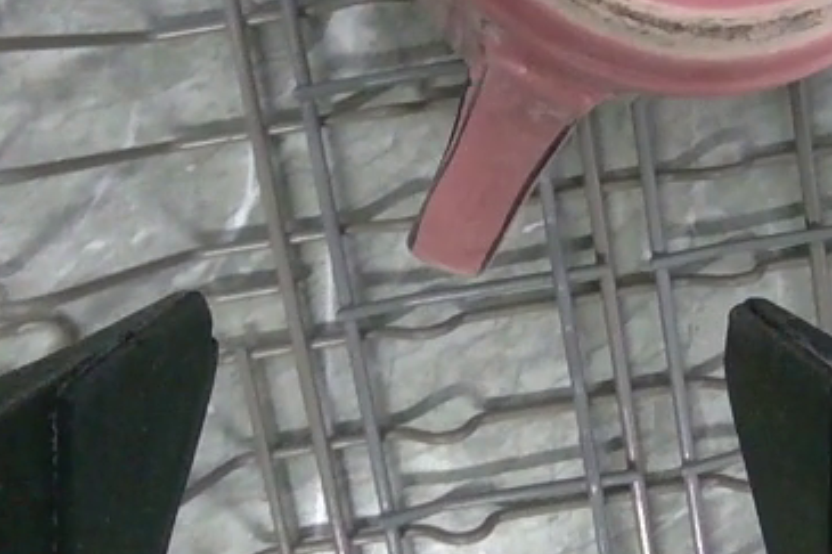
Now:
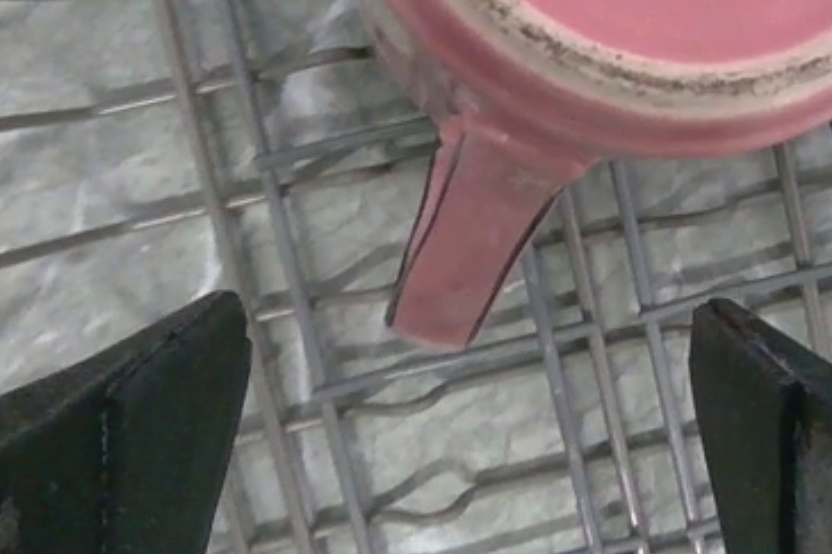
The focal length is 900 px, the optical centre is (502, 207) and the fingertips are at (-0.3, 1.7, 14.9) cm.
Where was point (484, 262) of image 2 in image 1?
[501, 187]
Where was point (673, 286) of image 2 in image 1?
[686, 237]
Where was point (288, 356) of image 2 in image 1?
[317, 278]
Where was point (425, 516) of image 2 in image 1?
[435, 435]
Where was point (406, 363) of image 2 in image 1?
[428, 291]
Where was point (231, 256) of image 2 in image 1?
[269, 180]
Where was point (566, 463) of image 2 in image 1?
[571, 398]
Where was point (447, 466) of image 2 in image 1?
[460, 391]
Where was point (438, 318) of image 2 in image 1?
[456, 241]
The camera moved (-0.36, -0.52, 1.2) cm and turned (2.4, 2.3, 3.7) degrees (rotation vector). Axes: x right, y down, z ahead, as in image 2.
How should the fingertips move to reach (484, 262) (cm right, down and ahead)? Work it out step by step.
Same point in image 1: (501, 187)
Lens distortion: small
Corrected for the turn = (501, 187) rotated by (-2.4, -2.3, -3.7) degrees = (465, 226)
Shift in y = 226 − 262 = -36 px
Pixels from centre = 226 − 207 = 19 px
Depth = (focal length × move down − pixels from centre × move ahead) / shift = (900 × (-0.52) − 19 × 1.2) / (-36) = (-468 − 22.8) / (-36) = -490.8 / (-36) = 13.6 cm
Right of the camera = (x − centre x) × depth / focal length = (484 − 502) × 13.6 / 900 = -0.3 cm
Down from the camera = (y − centre y) × depth / focal length = (262 − 207) × 13.6 / 900 = 0.8 cm
From the fingertips = (right, down, depth) − fingertips = (-0.3, 0.8, 13.6) − (-0.3, 1.7, 14.9) = (0.0, -0.9, -1.3) cm
If I closed now, would that point be between the fingertips? maybe
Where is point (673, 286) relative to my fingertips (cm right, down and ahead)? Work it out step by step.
Same point in image 1: (686, 237)
Lens distortion: small
Corrected for the turn = (686, 237) rotated by (-2.4, -2.3, -3.7) degrees = (652, 264)
Shift in y = 264 − 286 = -22 px
Pixels from centre = 264 − 207 = 57 px
Depth = (focal length × move down − pixels from centre × move ahead) / shift = (900 × (-0.52) − 57 × 1.2) / (-22) = (-468 − 68.4) / (-22) = -536.4 / (-22) = 24.4 cm
Right of the camera = (x − centre x) × depth / focal length = (673 − 502) × 24.4 / 900 = 4.6 cm
Down from the camera = (y − centre y) × depth / focal length = (286 − 207) × 24.4 / 900 = 2.1 cm
From the fingertips = (right, down, depth) − fingertips = (4.6, 2.1, 24.4) − (-0.3, 1.7, 14.9) = (4.9, 0.4, 9.5) cm
If I closed now, would that point be between the fingertips? no
